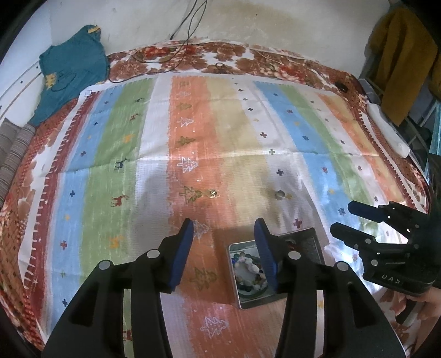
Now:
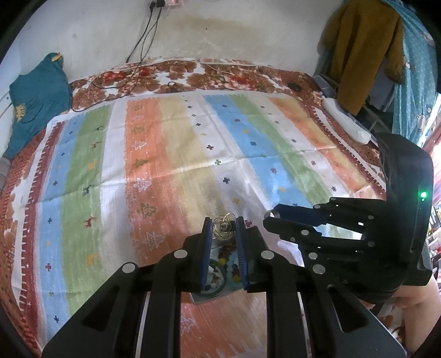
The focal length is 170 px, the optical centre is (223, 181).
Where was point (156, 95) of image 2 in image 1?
[203, 73]
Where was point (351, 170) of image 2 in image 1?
[390, 182]
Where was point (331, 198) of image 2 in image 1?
moved
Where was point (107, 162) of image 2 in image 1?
[146, 136]
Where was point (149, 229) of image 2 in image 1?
[192, 216]
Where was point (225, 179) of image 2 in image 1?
[278, 171]
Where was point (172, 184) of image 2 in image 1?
[222, 169]
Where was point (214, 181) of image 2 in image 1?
[266, 172]
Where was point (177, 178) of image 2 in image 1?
[228, 162]
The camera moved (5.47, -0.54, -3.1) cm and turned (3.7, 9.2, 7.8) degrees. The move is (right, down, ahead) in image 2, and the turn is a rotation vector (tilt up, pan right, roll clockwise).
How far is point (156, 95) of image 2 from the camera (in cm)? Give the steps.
In image 1: (203, 73)
Lens distortion: too large to triangulate
Estimated depth ≈ 59.7 cm
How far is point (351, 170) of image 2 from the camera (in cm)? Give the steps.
In image 1: (390, 182)
Lens distortion: too large to triangulate
Estimated depth ≈ 55.3 cm
